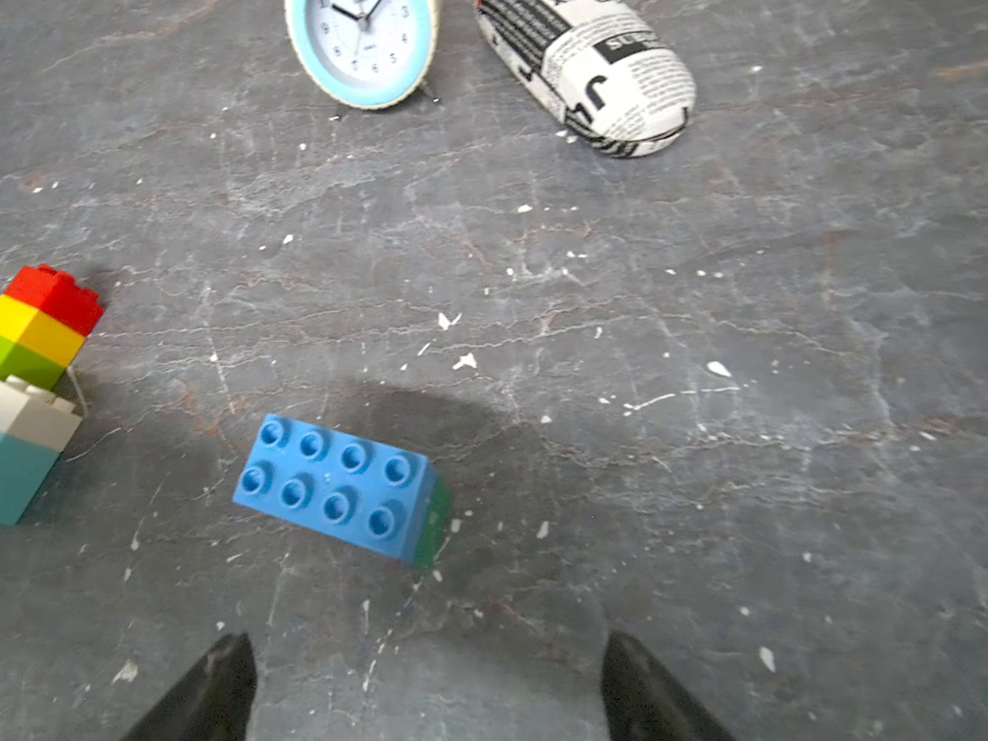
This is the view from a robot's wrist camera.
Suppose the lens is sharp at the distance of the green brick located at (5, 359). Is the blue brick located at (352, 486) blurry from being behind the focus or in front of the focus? in front of the focus
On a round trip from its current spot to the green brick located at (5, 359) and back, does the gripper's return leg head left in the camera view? no
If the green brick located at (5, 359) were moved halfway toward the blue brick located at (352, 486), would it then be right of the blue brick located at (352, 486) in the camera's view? no
